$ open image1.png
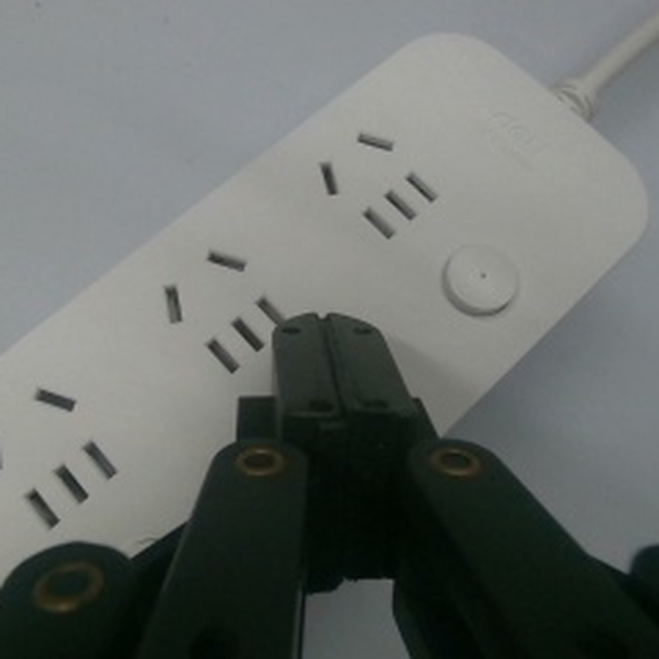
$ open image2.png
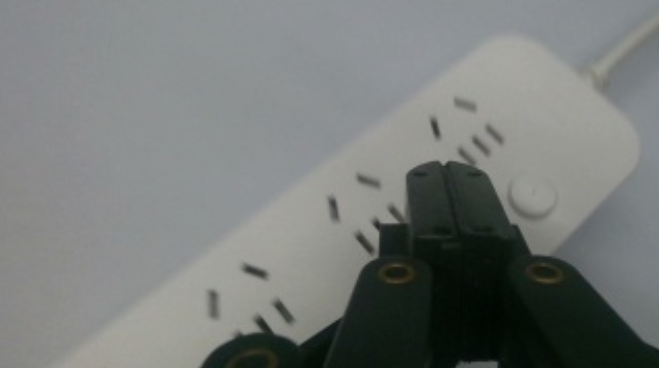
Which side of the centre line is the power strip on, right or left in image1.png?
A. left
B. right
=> A
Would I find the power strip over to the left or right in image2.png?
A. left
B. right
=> B
